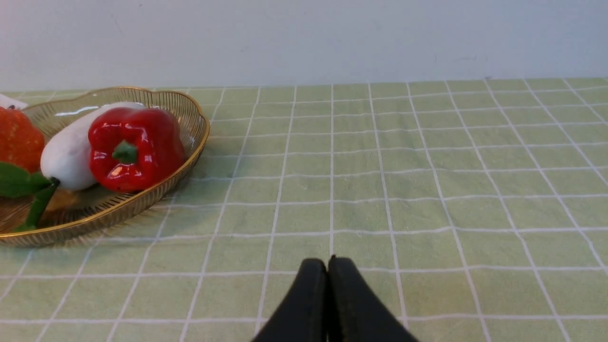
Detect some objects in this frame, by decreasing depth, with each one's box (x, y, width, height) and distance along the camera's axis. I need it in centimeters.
- orange vegetable: [0, 107, 45, 66]; 40.4 cm
- white eggplant: [40, 102, 106, 89]; 38.2 cm
- green vegetable: [13, 178, 47, 54]; 36.7 cm
- red bell pepper: [88, 108, 98, 84]; 36.6 cm
- green vegetable: [0, 162, 52, 36]; 35.6 cm

